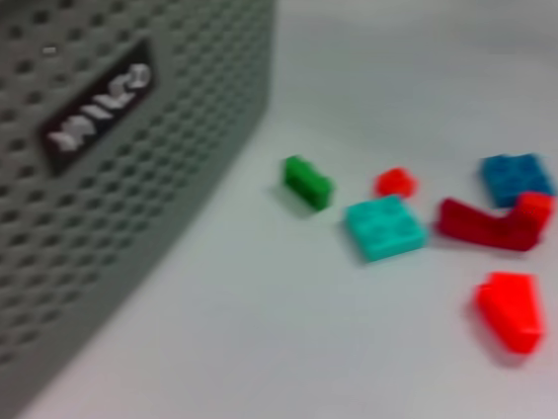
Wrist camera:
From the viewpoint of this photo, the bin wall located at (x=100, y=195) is 22.0 cm away.
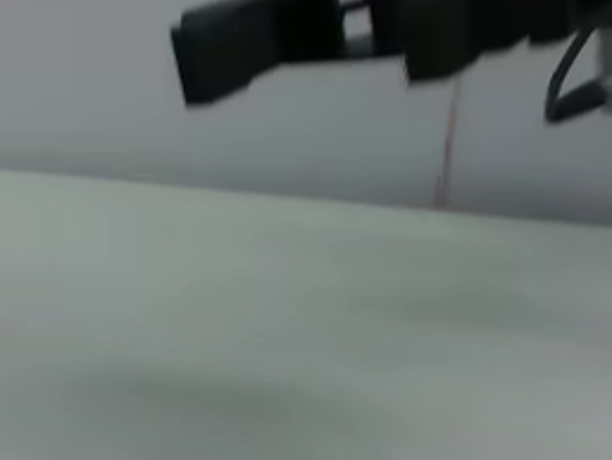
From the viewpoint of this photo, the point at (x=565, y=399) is 59.8 cm away.
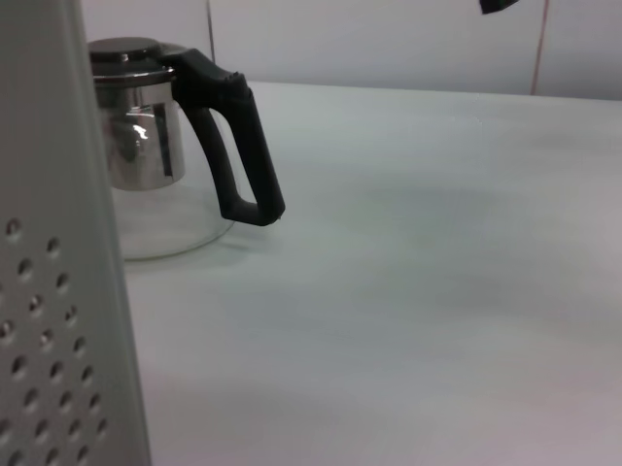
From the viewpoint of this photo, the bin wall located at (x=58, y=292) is 14.8 cm away.
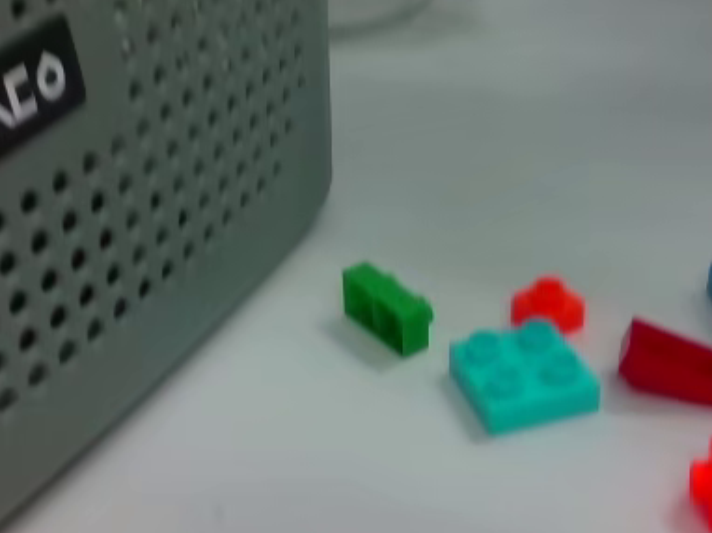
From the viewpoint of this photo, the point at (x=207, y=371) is 33.4 cm away.
